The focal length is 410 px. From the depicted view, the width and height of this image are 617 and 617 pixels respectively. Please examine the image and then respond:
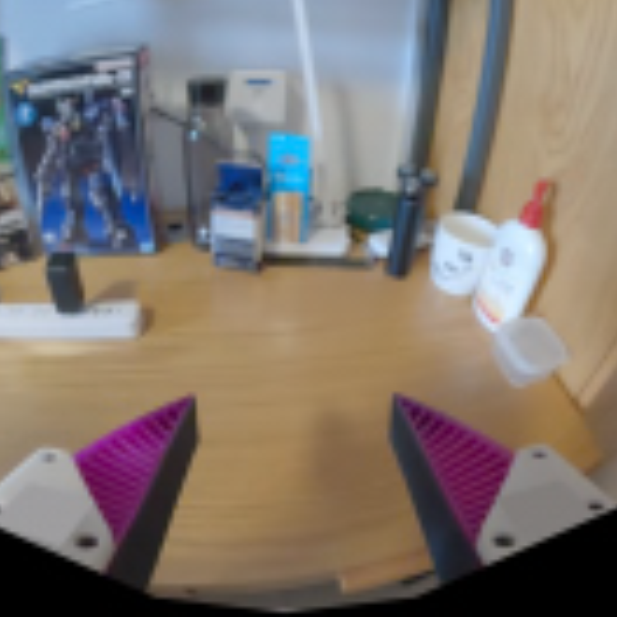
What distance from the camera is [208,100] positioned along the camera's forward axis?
1.532ft

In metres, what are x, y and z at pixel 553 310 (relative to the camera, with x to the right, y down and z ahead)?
(0.310, 0.015, 0.451)

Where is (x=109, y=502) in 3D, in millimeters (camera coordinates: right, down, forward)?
(-49, 53, 88)

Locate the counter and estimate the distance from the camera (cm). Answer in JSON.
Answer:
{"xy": [231, 352], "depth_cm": 45.8}

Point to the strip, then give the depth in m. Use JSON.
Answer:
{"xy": [67, 315], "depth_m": 0.434}

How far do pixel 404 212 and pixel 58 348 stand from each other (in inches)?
18.57

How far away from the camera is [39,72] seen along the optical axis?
35.8cm

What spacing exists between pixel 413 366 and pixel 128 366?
12.63 inches

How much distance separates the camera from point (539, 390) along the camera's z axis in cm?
43.2

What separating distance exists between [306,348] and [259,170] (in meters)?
0.232

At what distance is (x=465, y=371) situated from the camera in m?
0.457

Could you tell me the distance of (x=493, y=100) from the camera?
46.8 centimetres

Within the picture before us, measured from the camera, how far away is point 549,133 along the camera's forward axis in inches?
15.80

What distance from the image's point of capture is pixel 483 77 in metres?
0.456

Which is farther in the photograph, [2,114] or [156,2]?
[156,2]

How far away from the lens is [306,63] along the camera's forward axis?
1.548 feet

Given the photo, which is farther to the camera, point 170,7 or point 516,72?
point 170,7

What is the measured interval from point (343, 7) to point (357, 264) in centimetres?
42.8
